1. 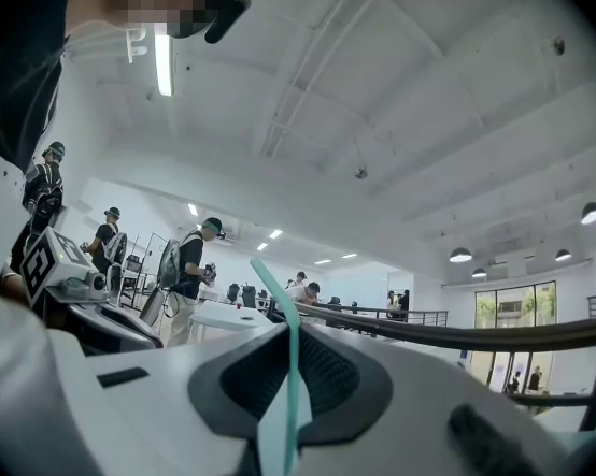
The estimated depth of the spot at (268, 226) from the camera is 2.71 m.
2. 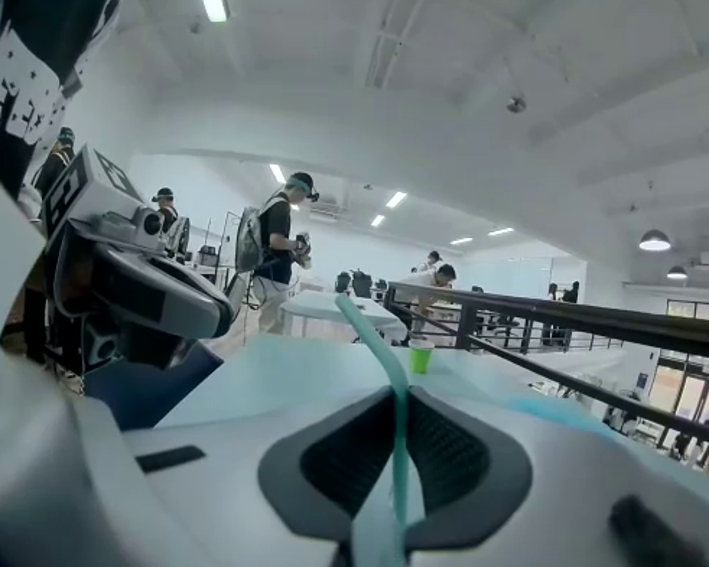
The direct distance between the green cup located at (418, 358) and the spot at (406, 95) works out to 3.27 m.
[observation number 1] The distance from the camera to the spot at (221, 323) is 1.29 m.
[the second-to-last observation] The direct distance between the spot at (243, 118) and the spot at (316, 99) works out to 1.20 m.
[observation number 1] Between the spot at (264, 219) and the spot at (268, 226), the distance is 0.13 m.
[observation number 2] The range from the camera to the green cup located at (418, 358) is 0.58 m.
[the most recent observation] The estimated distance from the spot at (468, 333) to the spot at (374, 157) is 2.28 m.
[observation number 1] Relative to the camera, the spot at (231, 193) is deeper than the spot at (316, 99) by 0.58 m.
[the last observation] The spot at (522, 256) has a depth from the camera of 4.55 m.
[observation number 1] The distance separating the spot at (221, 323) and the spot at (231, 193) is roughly 2.01 m.
